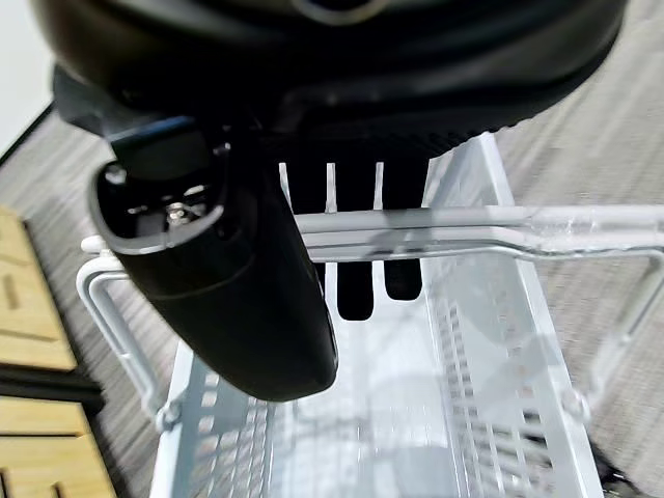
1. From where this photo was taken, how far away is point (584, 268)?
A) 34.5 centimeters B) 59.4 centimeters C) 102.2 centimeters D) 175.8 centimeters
B) 59.4 centimeters
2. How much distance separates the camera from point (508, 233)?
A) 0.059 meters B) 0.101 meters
B) 0.101 meters
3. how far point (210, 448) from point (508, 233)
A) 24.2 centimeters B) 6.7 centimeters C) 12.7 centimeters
A) 24.2 centimeters
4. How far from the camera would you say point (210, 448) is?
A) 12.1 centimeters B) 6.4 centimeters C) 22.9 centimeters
C) 22.9 centimeters
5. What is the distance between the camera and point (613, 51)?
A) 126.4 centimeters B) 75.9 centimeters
B) 75.9 centimeters
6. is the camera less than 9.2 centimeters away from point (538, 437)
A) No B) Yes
A) No
